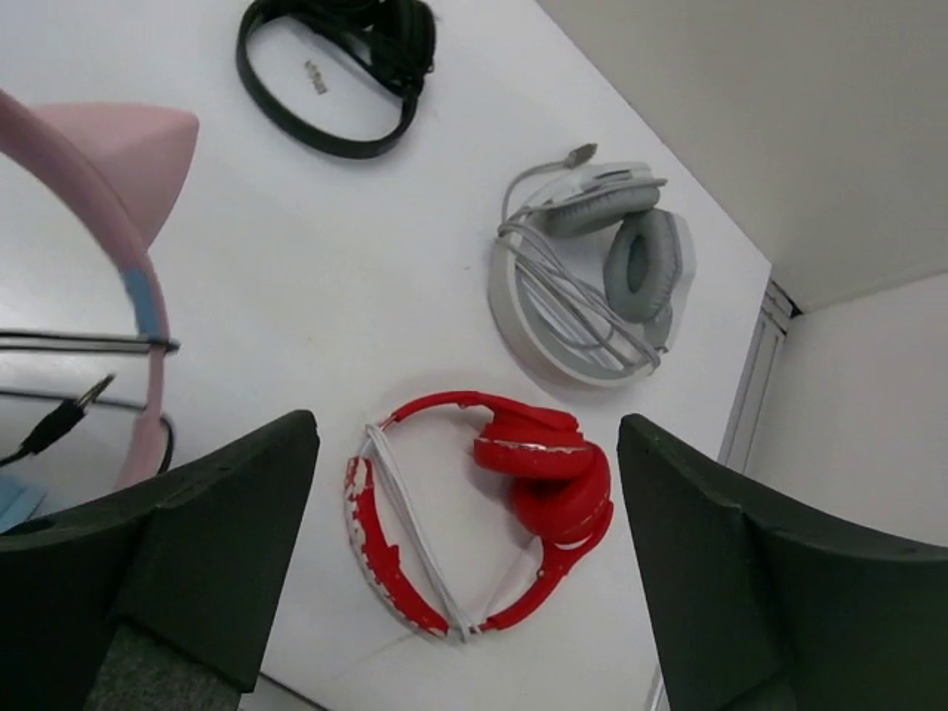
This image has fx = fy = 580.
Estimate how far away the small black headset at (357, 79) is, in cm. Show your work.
True size: about 14.6 cm
Endpoints: (242, 79), (422, 79)
Apparent size = 422 - 242 = 180 px
Distance from the camera = focal length * true size / apparent size = 580 * 14.6 / 180 = 47.0 cm
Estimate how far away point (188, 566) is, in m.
0.087
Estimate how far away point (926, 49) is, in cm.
53.3
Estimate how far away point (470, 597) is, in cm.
44.4
